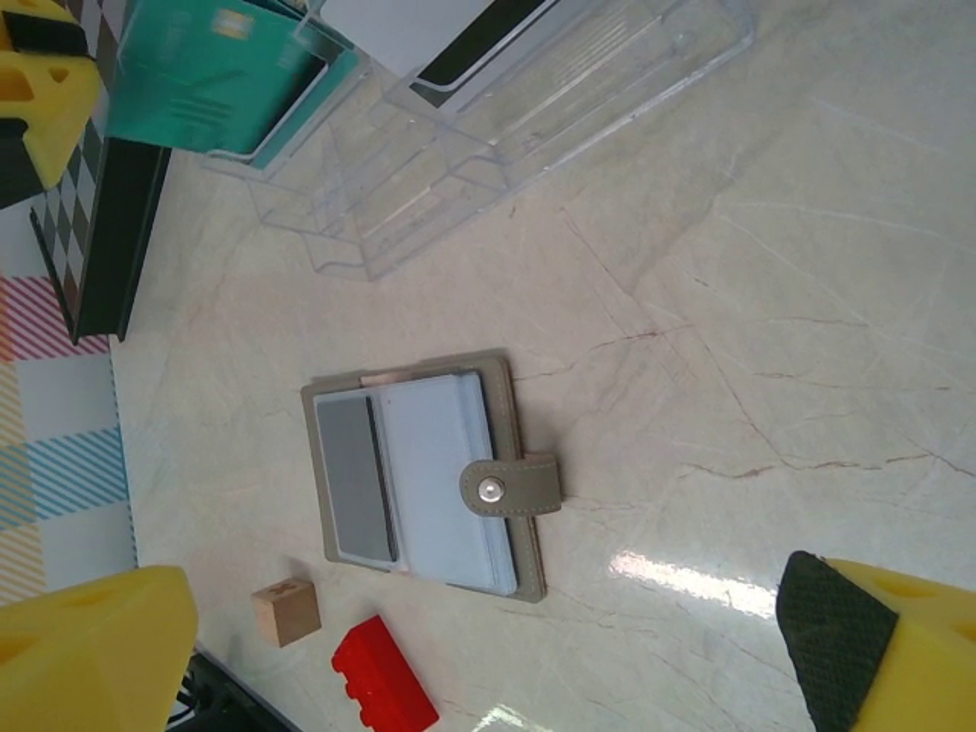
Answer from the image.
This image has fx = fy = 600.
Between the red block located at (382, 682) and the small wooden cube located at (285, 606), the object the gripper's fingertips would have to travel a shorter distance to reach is the red block.
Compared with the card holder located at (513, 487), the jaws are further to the left in the image.
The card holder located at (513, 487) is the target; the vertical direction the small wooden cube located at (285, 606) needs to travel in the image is up.
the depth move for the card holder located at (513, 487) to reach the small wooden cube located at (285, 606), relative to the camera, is farther
